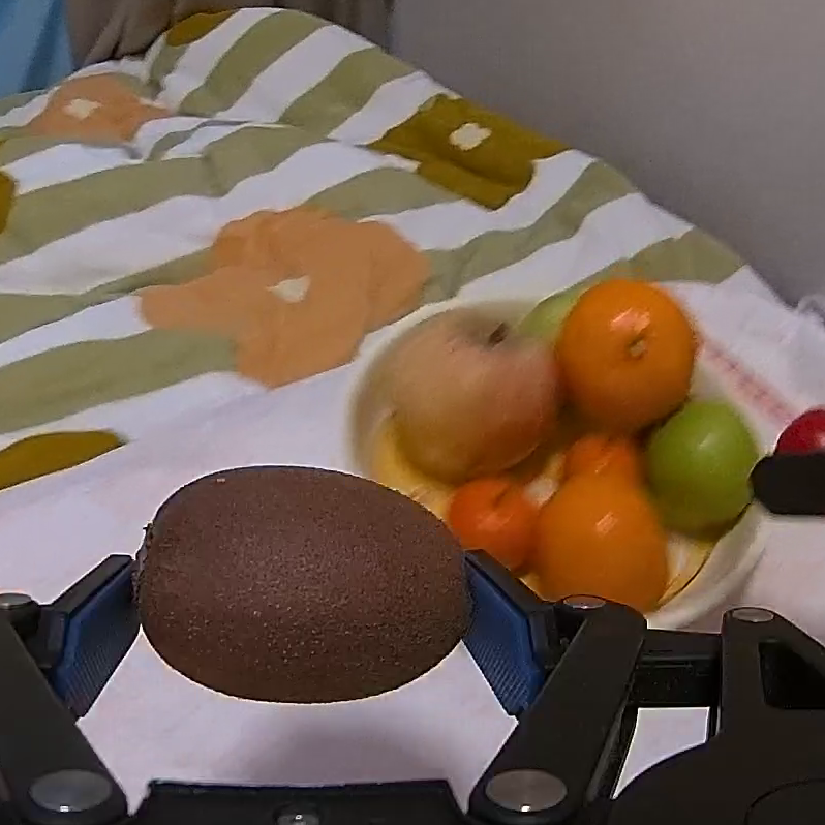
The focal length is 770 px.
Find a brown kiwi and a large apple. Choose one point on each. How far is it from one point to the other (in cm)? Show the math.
Brown kiwi: at (280, 583), depth ~ 12.3 cm
Large apple: at (469, 388), depth ~ 29.4 cm
Gap across the image ~ 7.6 cm
Depth gap = 29.4 - 12.3 = 17.1 cm
Distance = sqrt(gap across the image**2 + depth gap**2) = sqrt(7.6**2 + 17.1**2) = 18.7 cm
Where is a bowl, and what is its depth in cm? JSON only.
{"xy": [694, 570], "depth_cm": 29.2}
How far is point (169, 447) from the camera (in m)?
0.37
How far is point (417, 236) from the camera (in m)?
0.79
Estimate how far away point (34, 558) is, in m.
0.31
